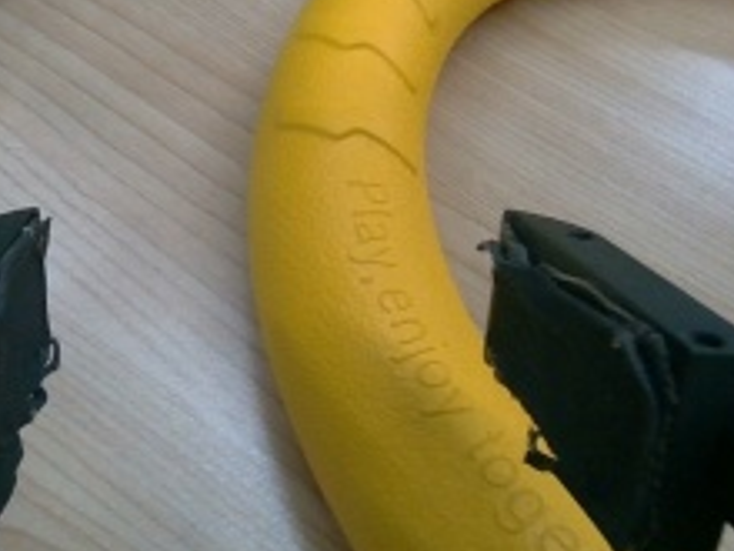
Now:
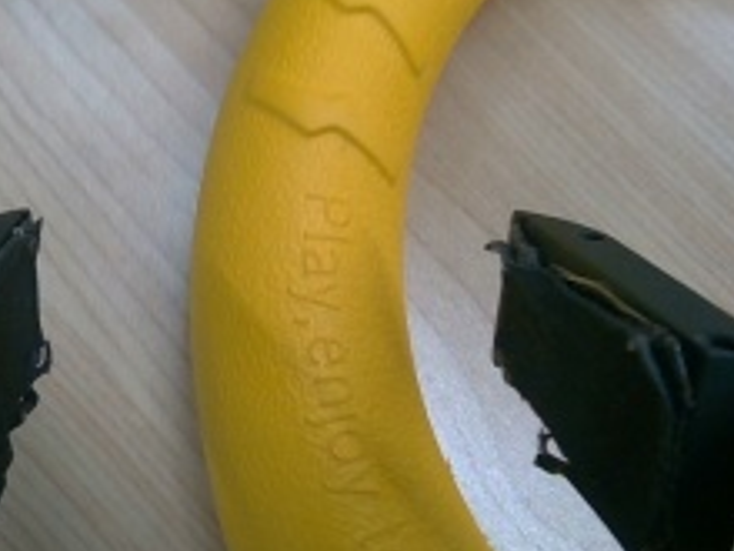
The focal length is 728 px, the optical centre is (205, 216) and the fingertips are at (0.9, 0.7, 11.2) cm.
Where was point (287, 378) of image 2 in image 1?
[365, 327]
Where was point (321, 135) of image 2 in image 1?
[348, 137]
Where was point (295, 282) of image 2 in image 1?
[353, 249]
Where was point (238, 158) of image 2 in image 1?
[279, 169]
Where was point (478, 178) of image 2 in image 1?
[481, 195]
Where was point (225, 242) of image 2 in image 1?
[279, 232]
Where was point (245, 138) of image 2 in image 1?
[282, 154]
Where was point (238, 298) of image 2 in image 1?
[299, 273]
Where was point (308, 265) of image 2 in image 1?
[362, 234]
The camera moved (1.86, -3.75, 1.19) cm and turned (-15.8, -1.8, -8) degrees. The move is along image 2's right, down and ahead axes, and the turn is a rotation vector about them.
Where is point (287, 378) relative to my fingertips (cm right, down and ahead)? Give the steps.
Same point in image 1: (365, 327)
Lens distortion: small
Without the rotation = (365, 327) rotated by (15.8, 1.8, 8) degrees = (385, 149)
Parallax in y = 149 − 378 = -229 px
Pixels from centre = 149 − 216 = -67 px
Depth = (focal length × move down − pixels from centre × move ahead) / parallax = (728 × (-3.75) − (-67) × 1.19) / (-229) = (-2730 − (-79.73)) / (-229) = -2650.27 / (-229) = 11.6 cm
Right of the camera = (x − centre x) × depth / focal length = (287 − 205) × 11.6 / 728 = 1.3 cm
Down from the camera = (y − centre y) × depth / focal length = (378 − 216) × 11.6 / 728 = 2.6 cm
Offset = (right, down, depth) − fingertips = (1.3, 2.6, 11.6) − (0.9, 0.7, 11.2) = (0.4, 1.9, 0.4) cm
Would closing now pinch that exact spot? no
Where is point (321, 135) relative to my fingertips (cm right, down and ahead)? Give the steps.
Same point in image 1: (348, 137)
Lens distortion: small
Without the rotation = (348, 137) rotated by (15.8, 1.8, 8) degrees = (408, -54)
Parallax in y = -54 − 135 = -189 px
Pixels from centre = -54 − 216 = -270 px
Depth = (focal length × move down − pixels from centre × move ahead) / parallax = (728 × (-3.75) − (-270) × 1.19) / (-189) = (-2730 − (-321.3)) / (-189) = -2408.7 / (-189) = 12.7 cm
Right of the camera = (x − centre x) × depth / focal length = (321 − 205) × 12.7 / 728 = 2.0 cm
Down from the camera = (y − centre y) × depth / focal length = (135 − 216) × 12.7 / 728 = -1.4 cm
Offset = (right, down, depth) − fingertips = (2.0, -1.4, 12.7) − (0.9, 0.7, 11.2) = (1.1, -2.1, 1.5) cm
Would closing now pinch that exact spot? no
